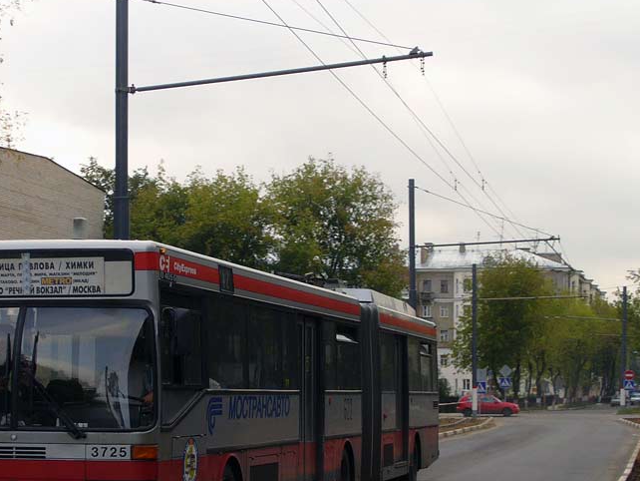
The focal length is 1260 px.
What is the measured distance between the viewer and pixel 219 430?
12593mm

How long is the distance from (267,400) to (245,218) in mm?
48976

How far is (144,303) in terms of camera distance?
10.9 meters

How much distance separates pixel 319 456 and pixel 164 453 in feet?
18.4

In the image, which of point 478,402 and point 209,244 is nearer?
point 209,244

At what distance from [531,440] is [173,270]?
31.1m

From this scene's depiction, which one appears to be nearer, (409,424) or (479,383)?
(409,424)

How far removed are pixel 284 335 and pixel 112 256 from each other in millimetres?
4453

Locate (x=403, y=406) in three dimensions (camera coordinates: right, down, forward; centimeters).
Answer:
(142, 284, 2158)

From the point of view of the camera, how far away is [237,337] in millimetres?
13425

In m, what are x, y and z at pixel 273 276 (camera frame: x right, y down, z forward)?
(-0.54, 0.43, 14.81)

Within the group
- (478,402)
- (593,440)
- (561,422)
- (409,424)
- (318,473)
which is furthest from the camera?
(478,402)

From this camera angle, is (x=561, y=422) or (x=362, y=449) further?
(x=561, y=422)

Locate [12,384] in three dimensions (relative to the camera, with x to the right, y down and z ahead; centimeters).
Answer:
(-263, 123, 1072)

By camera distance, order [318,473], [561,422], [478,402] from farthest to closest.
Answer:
[478,402]
[561,422]
[318,473]

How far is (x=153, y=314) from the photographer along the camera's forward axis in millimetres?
10893

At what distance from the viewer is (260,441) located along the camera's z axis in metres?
14.0

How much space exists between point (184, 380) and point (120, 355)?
1.02m

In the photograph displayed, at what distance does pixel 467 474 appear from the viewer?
25736 mm

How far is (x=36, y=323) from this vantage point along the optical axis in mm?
10852

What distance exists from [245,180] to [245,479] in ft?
174

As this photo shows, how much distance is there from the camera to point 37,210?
55635 mm

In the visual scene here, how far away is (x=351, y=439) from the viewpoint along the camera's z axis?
59.3 feet
